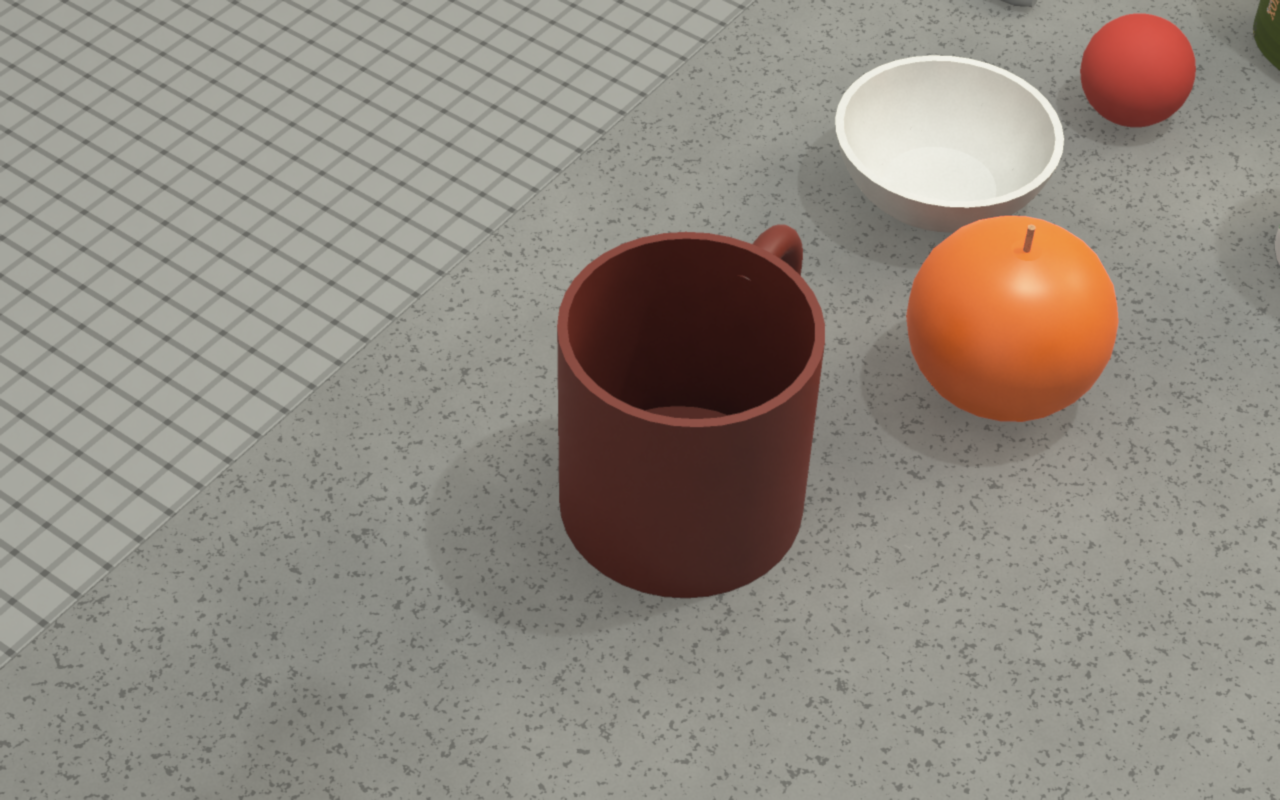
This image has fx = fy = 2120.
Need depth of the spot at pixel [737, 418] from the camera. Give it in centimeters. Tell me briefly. Approximately 60.6 cm.
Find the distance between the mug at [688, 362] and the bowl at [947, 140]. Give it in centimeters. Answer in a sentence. They're about 16.9 cm apart.
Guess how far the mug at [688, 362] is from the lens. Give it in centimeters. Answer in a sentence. Its depth is about 69.6 cm.
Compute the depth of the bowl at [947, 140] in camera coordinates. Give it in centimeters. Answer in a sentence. It's about 80.1 cm away.
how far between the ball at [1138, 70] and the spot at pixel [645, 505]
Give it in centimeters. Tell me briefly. ~28.3 cm
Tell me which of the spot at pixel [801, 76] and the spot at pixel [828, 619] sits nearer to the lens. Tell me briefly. the spot at pixel [828, 619]
